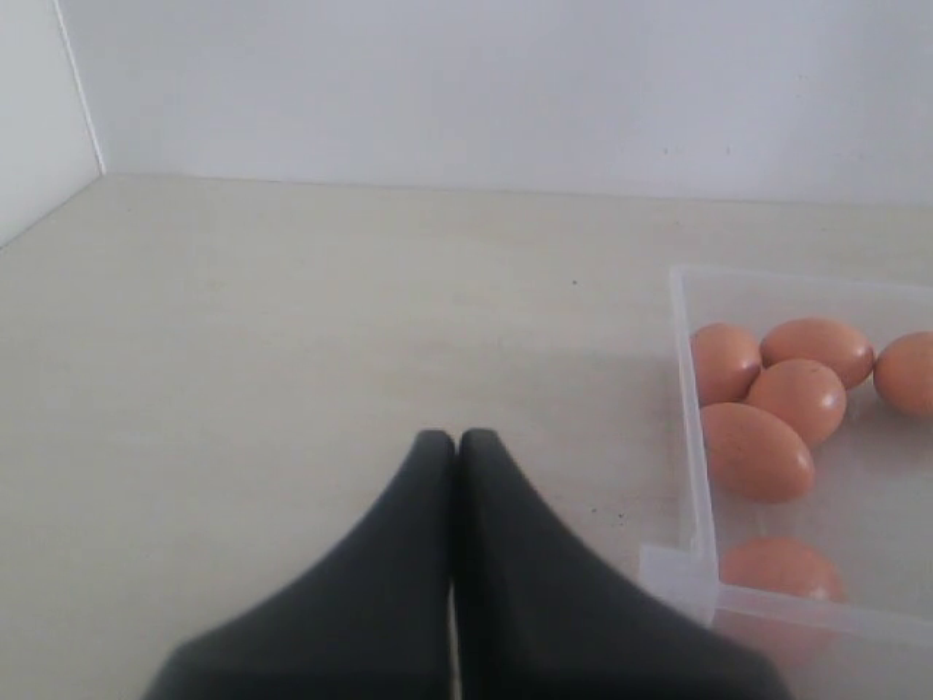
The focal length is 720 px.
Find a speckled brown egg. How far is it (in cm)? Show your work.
Pixel: (906, 363)
Edges: (903, 336), (903, 413)
Size in the image = 413 - 336 = 77 px
True size ≈ 4.1 cm
Distance from the camera = focal length × true size / size in the image = 720 × 4.1 / 77 = 38.3 cm
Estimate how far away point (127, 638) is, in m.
0.30
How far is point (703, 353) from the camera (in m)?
0.38
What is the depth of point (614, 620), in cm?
6.3
